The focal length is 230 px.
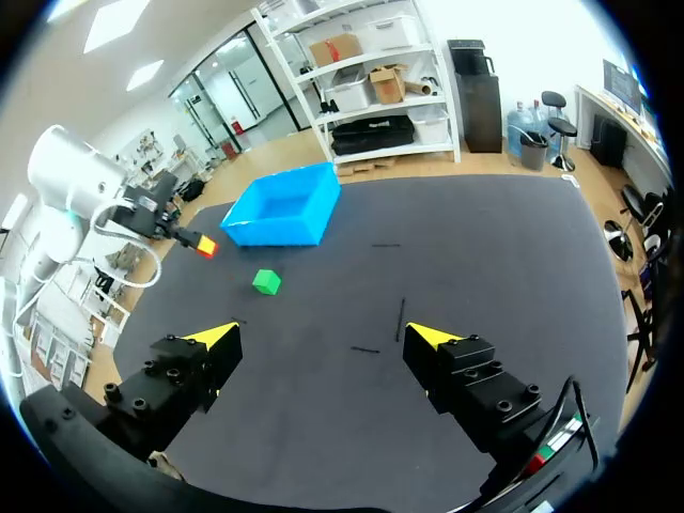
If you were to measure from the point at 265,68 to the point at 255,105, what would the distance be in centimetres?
77.4

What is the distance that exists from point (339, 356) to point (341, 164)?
6.489ft

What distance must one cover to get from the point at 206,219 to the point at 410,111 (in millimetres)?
1752

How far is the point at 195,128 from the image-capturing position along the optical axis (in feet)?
11.574

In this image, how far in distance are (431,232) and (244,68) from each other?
4.201 m

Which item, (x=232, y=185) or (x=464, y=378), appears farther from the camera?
(x=232, y=185)

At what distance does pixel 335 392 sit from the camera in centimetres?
22.8

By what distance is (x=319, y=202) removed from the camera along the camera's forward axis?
1.299 ft

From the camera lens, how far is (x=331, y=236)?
0.405 metres

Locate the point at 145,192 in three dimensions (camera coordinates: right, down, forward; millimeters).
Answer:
(-277, -85, 249)

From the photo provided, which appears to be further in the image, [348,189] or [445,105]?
[445,105]

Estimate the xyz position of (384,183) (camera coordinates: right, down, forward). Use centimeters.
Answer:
(11.3, -13.8, 45.3)

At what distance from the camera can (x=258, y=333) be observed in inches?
12.80

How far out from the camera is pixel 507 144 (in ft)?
4.465

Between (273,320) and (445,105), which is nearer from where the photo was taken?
(273,320)

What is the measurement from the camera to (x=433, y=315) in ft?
0.807

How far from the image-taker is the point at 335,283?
336 mm

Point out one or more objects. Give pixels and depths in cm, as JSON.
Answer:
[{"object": "green cube", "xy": [265, 280], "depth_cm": 35.6}]
